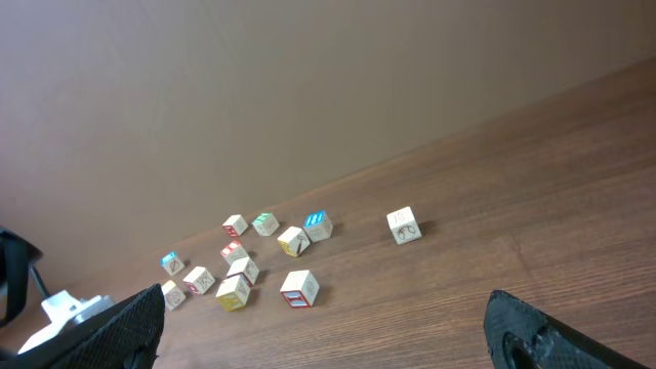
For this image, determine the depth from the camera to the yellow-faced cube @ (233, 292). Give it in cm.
The camera is 42.3 cm from the yellow-faced cube @ (233, 292).
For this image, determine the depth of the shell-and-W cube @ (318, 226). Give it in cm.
The camera is 47.4 cm from the shell-and-W cube @ (318, 226).
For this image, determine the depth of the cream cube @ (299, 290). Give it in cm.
The camera is 36.5 cm from the cream cube @ (299, 290).
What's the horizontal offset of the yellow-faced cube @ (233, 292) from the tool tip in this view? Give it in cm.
11.9 cm left to line up with the yellow-faced cube @ (233, 292).
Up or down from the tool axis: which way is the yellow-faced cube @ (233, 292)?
For pointing at the yellow-faced cube @ (233, 292), the required vertical shift in the gripper frame is down.
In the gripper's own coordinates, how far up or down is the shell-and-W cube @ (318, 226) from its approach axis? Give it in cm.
The TCP, moving up or down in the gripper's own frame to center on the shell-and-W cube @ (318, 226), needs to go 18.0 cm down.
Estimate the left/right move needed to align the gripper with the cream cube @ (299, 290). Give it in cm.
It comes to 2.9 cm left.
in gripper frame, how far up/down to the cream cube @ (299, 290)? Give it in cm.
In the tool frame, the vertical correction needed to align with the cream cube @ (299, 290) is 18.7 cm down.
